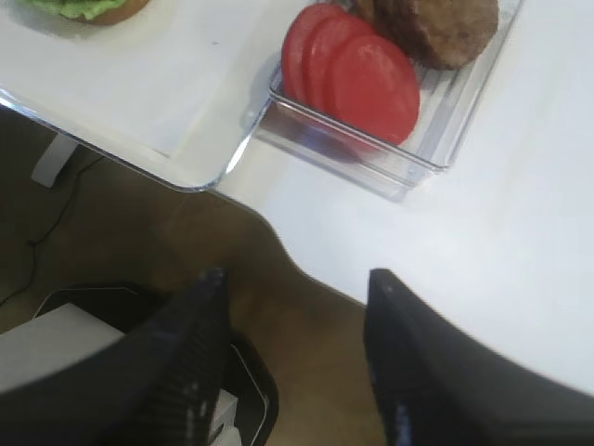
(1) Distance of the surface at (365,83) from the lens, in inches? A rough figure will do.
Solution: Around 12 inches
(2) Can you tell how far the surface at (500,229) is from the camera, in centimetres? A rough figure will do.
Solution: Around 33 centimetres
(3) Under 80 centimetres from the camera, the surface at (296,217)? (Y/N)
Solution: Y
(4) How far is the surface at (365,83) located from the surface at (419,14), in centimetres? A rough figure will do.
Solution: Around 6 centimetres
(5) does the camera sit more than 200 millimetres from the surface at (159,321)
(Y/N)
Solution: N
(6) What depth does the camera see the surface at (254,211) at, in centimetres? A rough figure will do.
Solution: Around 33 centimetres
